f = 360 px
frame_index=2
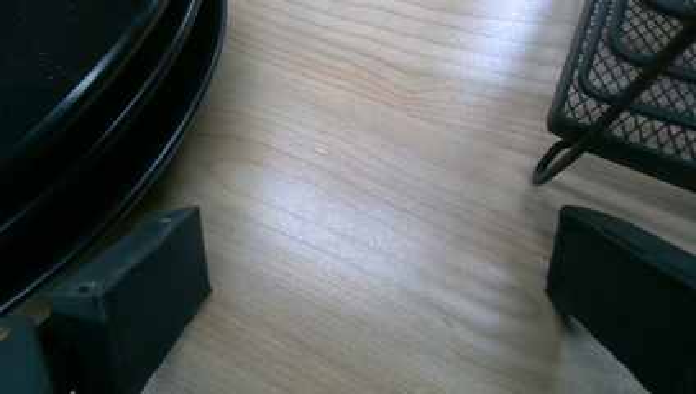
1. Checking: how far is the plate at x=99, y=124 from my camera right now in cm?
8.0 centimeters
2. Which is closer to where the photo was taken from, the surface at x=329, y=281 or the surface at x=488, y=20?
The surface at x=329, y=281
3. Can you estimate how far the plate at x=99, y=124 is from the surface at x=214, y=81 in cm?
5.7 centimeters
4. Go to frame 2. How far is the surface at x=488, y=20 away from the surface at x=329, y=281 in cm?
12.2 centimeters
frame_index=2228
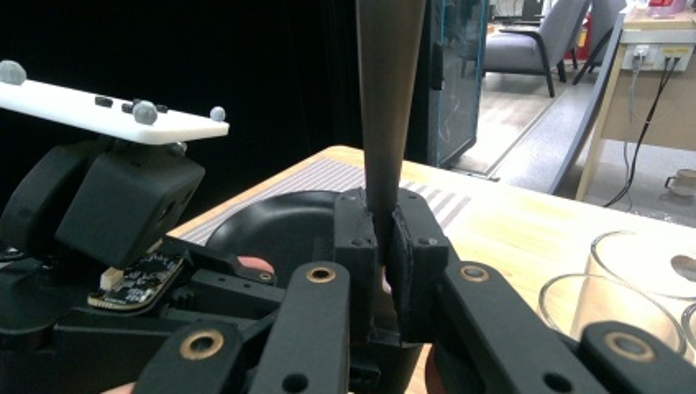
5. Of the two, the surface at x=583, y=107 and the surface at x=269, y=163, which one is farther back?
The surface at x=583, y=107
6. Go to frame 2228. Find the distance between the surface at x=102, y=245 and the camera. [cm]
9.4 centimeters
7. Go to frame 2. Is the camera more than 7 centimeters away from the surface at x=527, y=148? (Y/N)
Y
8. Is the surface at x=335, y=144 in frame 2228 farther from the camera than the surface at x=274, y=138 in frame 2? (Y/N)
Y
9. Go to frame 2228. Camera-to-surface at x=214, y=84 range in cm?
119.0 centimeters
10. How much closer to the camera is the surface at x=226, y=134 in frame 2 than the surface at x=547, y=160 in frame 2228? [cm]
187.3 centimeters
